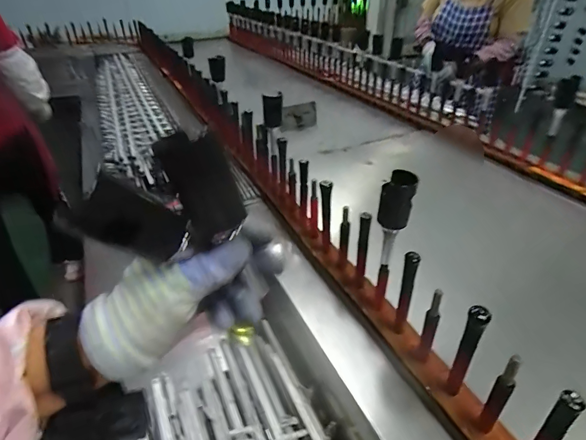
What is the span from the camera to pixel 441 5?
1.826 metres

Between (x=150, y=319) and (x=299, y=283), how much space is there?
19.60 inches

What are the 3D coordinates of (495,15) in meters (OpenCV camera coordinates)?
(0.907, -0.911, 1.698)

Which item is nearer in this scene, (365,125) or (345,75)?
(365,125)

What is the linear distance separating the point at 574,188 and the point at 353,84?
1.021m

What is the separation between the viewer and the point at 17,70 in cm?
136.2

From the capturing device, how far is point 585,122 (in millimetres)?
871

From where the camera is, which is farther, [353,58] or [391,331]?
[353,58]

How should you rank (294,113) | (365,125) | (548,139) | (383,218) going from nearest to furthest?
(383,218), (548,139), (294,113), (365,125)

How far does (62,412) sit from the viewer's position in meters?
0.267

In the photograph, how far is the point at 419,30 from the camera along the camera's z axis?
1988 mm

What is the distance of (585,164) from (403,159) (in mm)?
447

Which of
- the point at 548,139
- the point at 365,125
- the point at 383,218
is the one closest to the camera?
the point at 383,218

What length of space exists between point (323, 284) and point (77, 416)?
1.669 feet

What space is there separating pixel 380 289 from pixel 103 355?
0.420m

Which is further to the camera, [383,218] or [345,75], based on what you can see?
[345,75]

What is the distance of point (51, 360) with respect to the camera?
0.247 metres

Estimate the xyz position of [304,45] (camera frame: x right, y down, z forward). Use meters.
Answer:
(0.063, -0.957, 2.088)

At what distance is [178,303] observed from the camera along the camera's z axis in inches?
10.01

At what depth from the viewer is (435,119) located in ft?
4.364

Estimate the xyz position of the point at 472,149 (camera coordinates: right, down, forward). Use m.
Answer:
(0.546, -0.215, 1.156)

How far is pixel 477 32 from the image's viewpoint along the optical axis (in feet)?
5.746

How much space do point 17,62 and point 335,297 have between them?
1.396 m
